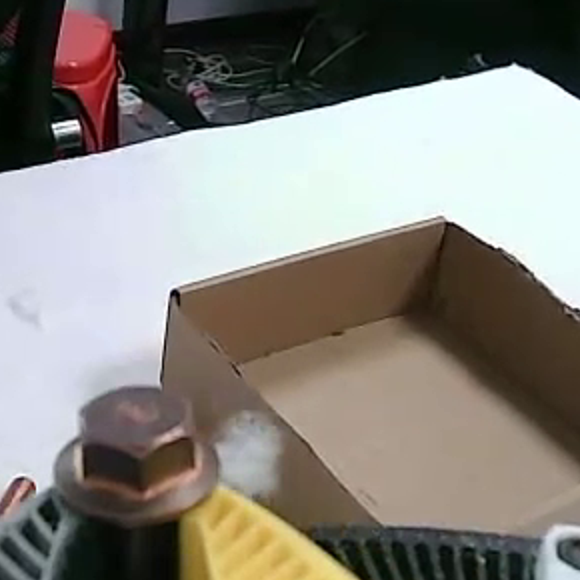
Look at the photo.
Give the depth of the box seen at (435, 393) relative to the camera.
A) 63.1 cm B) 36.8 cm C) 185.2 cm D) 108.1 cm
B
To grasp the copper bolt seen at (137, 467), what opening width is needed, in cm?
1.8 cm.
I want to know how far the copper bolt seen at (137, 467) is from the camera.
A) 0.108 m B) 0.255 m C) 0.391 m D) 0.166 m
A
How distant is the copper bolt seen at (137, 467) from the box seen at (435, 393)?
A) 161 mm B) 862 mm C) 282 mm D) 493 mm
C
